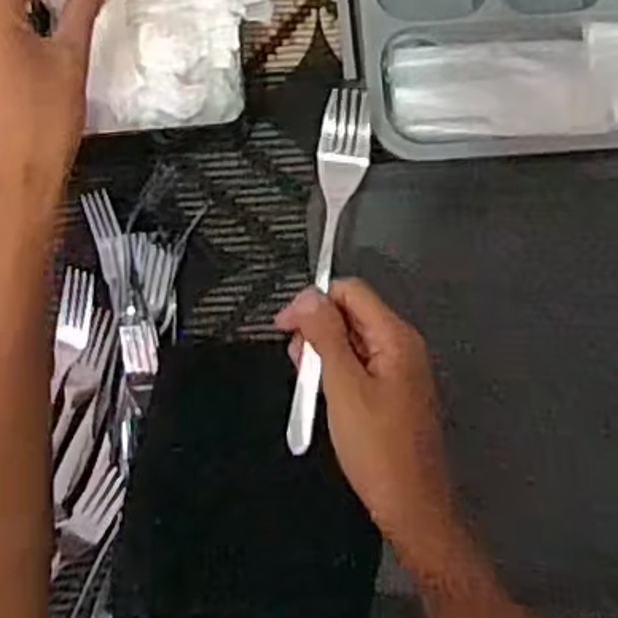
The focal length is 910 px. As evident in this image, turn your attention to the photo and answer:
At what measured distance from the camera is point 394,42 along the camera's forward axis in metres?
0.585

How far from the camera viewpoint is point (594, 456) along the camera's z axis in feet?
2.042

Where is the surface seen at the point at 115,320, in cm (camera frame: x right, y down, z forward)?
(-12.5, 0.6, 58.9)

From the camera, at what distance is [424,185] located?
0.603 metres

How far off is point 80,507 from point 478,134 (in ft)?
1.126

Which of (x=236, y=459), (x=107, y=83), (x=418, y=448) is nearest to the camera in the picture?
(x=418, y=448)

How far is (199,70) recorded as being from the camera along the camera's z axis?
1.793ft

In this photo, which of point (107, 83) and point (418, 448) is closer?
point (418, 448)

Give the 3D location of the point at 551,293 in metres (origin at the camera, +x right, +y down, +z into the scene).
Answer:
(0.161, -0.013, 0.620)

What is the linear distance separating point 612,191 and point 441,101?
131mm

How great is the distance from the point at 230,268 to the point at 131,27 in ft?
0.549

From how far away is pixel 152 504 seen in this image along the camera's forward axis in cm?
58.7

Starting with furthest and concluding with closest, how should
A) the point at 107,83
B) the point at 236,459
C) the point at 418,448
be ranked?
the point at 236,459 > the point at 107,83 > the point at 418,448

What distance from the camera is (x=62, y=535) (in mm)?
586

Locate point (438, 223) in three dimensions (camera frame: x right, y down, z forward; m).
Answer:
(0.086, -0.059, 0.609)

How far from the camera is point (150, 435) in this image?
0.585 metres

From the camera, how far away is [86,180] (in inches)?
22.90

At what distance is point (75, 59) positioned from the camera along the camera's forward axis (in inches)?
17.44

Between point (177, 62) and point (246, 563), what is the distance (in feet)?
1.024

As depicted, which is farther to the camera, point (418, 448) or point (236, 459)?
point (236, 459)

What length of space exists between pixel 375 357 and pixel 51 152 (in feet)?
0.628

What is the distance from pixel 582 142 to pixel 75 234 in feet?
1.090
